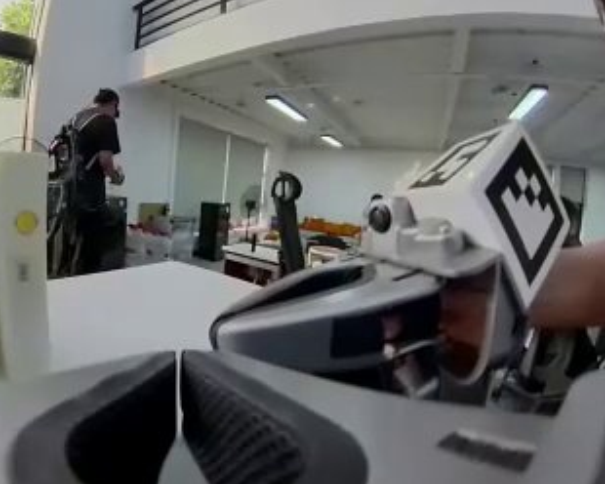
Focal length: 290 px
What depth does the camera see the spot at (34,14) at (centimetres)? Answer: 181.1 centimetres
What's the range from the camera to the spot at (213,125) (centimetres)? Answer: 491.8 centimetres
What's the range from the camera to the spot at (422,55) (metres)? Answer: 2.838 metres
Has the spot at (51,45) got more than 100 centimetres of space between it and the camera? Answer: yes
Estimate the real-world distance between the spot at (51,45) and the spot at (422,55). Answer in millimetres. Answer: 4067 millimetres
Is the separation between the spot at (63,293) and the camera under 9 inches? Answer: no
